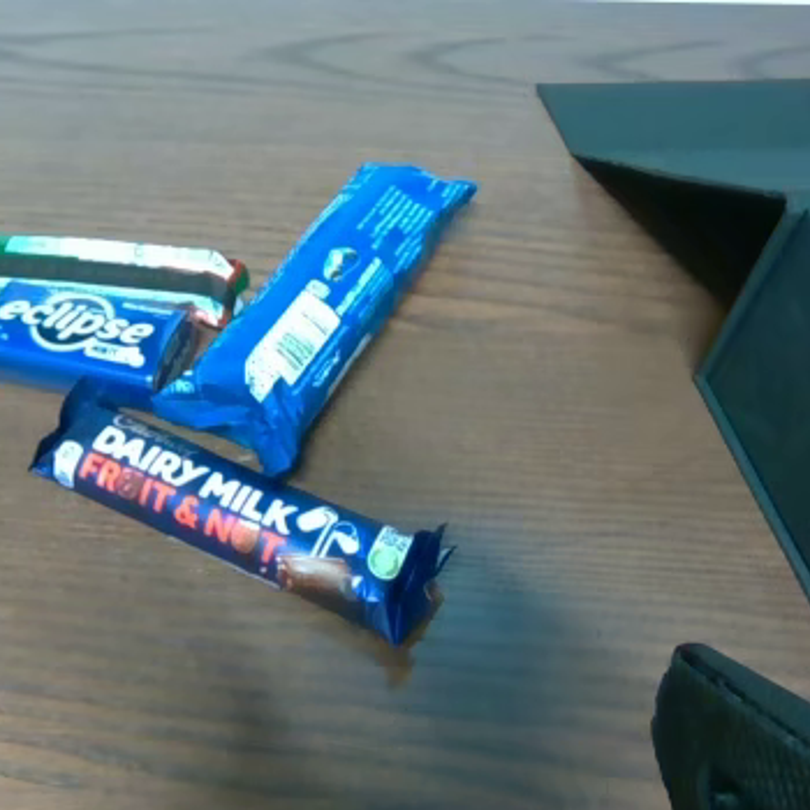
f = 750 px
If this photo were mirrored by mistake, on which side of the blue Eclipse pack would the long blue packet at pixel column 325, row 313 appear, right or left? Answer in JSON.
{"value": "left"}
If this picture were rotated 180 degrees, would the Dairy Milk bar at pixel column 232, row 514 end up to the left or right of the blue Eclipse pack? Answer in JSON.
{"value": "left"}
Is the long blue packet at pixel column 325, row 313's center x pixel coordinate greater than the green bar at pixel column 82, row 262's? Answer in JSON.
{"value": "yes"}
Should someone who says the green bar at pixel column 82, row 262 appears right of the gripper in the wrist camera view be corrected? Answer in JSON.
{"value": "yes"}
